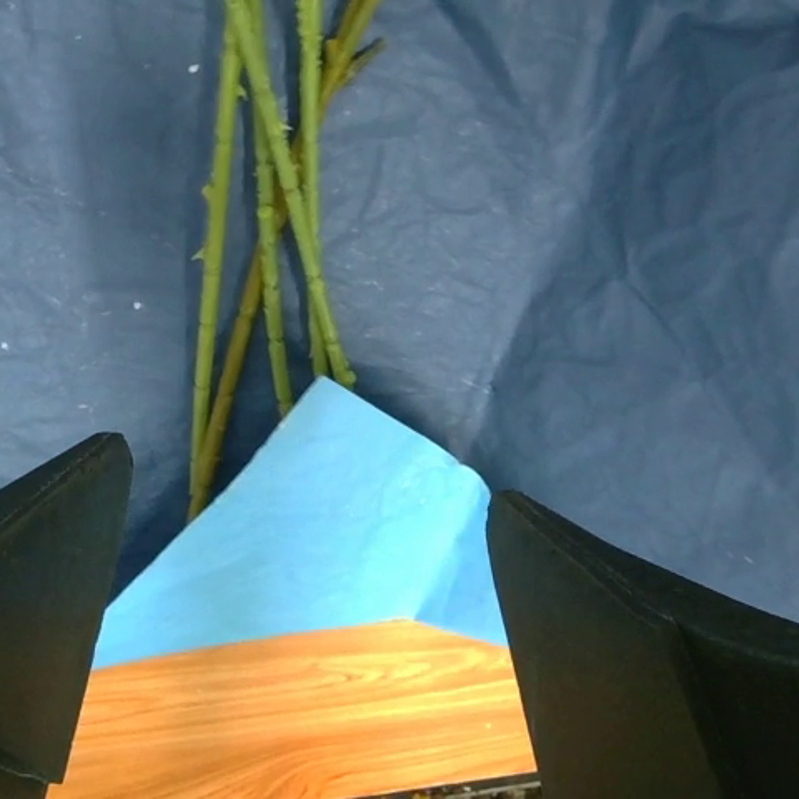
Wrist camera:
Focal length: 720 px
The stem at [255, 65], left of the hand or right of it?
Left
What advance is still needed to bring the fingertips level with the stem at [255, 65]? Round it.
0.11 metres
